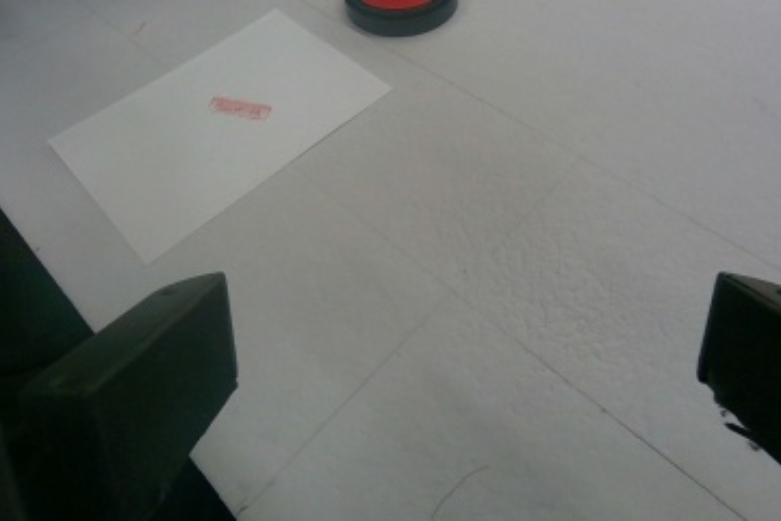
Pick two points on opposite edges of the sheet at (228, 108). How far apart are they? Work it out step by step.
Real size ≈ 14.6 cm
Endpoints: (97, 203), (323, 41)
Apparent size = √((323 − 97)² + (203 − 41)²) = 278 px
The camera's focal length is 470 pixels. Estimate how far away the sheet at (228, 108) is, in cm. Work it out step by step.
Distance from the camera = focal length × real size ÷ apparent size = 470 × 14.6 ÷ 278 = 24.7 cm
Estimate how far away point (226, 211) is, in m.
0.214
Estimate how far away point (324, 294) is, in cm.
19.1
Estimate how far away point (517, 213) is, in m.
0.206
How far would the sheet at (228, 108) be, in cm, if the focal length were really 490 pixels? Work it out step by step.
Distance from the camera = focal length × real size ÷ apparent size = 490 × 14.6 ÷ 278 = 25.7 cm
